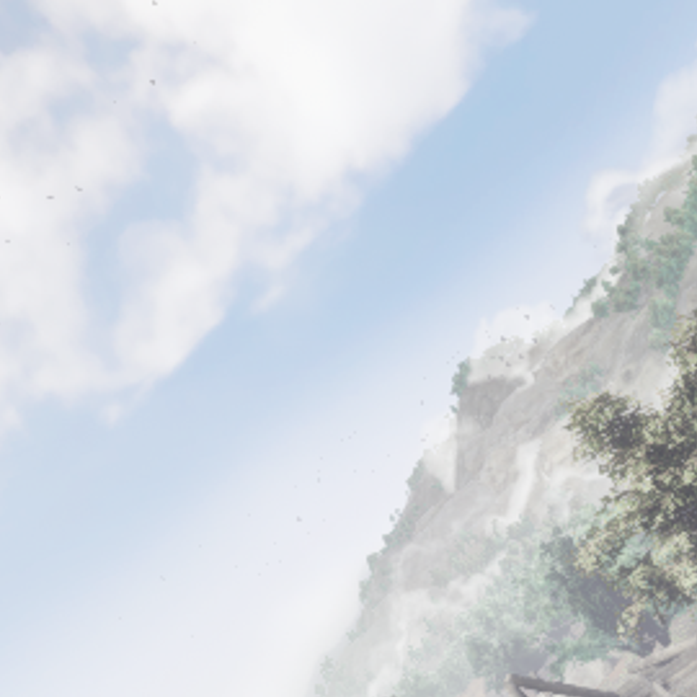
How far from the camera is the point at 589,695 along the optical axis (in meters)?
33.5

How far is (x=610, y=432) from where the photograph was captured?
26.6 m

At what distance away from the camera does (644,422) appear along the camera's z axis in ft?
78.5

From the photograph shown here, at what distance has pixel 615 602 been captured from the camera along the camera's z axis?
43.9 meters

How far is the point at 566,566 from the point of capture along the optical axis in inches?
1717

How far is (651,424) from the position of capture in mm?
23939
